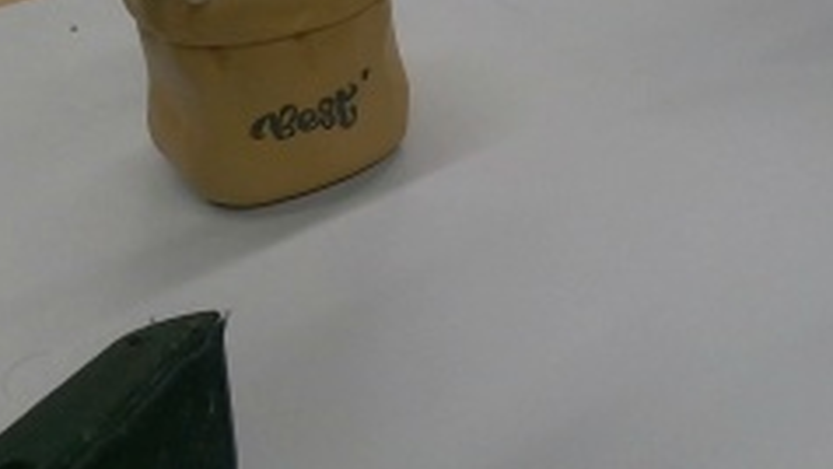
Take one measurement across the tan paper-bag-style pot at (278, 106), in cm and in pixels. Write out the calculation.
Real size ≈ 7.0 cm
Edge pixels: (146, 55), (389, 23)
Apparent size = √((389 − 146)² + (55 − 23)²) = 245 px
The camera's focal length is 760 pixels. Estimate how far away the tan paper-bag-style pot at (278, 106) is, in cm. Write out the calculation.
Depth = focal length × real size / apparent size = 760 × 7.0 / 245 = 21.7 cm
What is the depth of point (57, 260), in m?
0.236
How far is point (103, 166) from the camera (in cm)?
26.4
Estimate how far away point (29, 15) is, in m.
0.326
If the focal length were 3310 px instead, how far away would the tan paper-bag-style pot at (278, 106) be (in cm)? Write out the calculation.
Depth = focal length × real size / apparent size = 3310 × 7.0 / 245 = 94.6 cm
